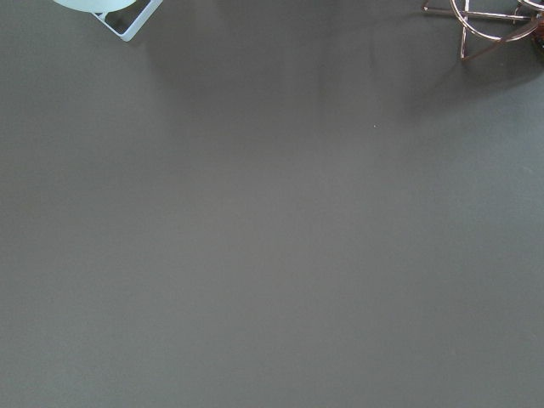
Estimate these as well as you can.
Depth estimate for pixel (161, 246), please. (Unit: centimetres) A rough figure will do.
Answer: roughly 37 cm
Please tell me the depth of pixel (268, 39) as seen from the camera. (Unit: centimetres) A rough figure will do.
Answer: roughly 36 cm
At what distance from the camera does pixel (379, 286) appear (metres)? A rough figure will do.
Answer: roughly 0.38 m
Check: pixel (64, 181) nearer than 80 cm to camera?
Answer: yes
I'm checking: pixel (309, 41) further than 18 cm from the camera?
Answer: yes
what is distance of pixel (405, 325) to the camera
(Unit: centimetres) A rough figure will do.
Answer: roughly 38 cm
